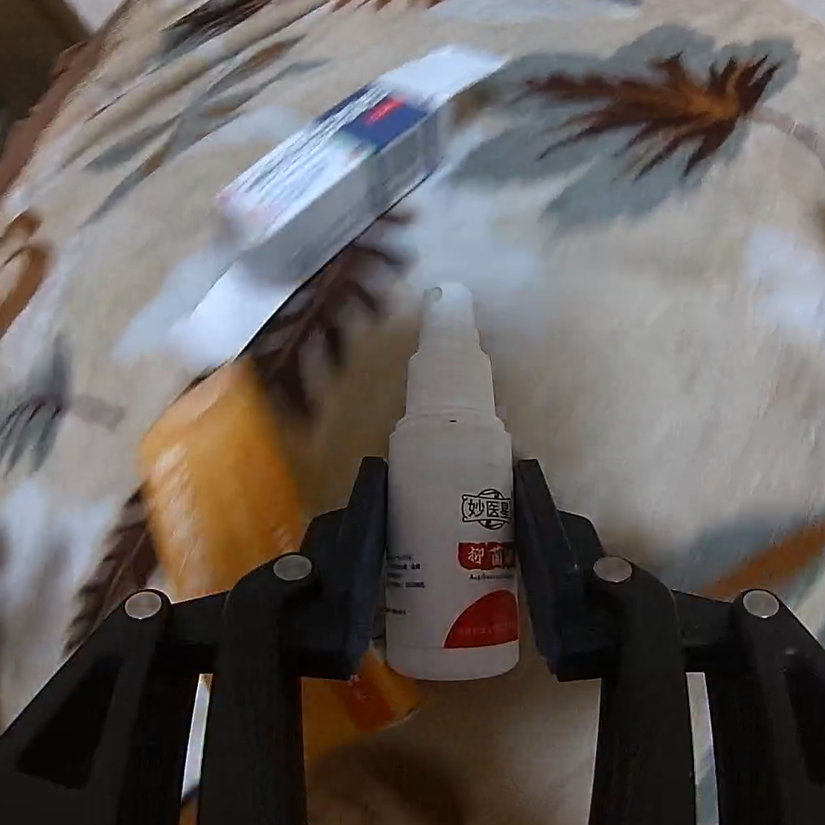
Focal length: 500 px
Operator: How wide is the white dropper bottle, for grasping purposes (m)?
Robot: 0.027 meters or so.
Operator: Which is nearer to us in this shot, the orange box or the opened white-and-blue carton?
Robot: The orange box is in front.
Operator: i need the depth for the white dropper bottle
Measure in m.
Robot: Depth: 0.109 meters.
